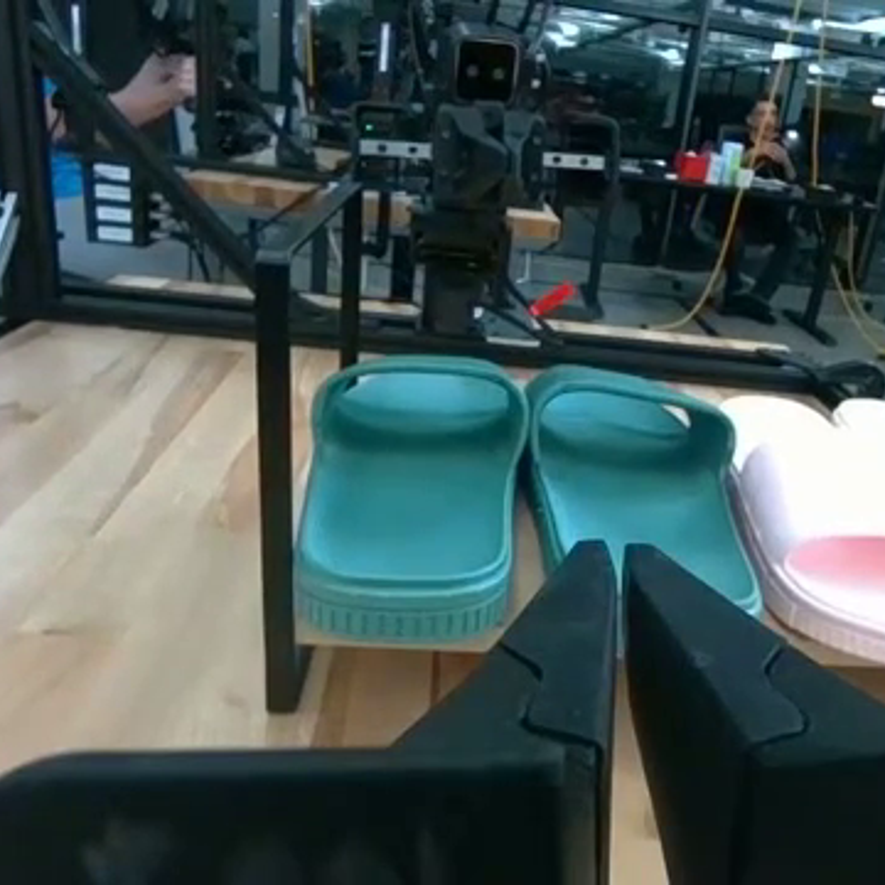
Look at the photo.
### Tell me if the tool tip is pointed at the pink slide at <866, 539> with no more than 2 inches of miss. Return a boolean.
False

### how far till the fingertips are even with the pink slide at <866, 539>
19.6 centimetres more.

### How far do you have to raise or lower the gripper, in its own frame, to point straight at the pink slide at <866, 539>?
Shift 9.8 centimetres down.

